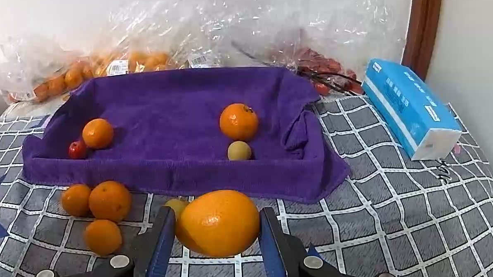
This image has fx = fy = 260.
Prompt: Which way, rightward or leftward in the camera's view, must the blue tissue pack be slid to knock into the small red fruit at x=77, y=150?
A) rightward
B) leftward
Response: B) leftward

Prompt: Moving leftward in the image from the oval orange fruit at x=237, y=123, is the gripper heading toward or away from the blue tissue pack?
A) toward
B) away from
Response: B) away from

